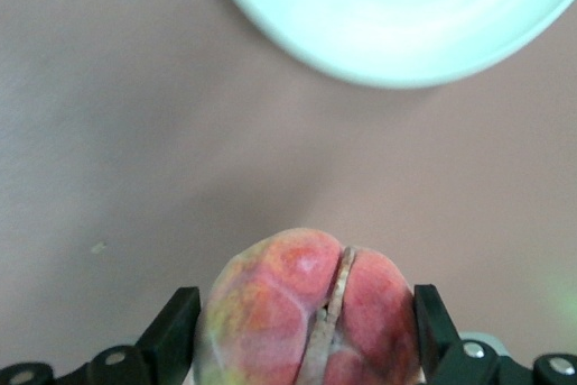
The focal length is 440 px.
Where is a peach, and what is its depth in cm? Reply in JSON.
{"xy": [306, 324], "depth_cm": 11.8}
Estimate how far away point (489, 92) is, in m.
0.281
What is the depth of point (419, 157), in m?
0.291
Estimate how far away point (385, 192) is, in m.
0.298
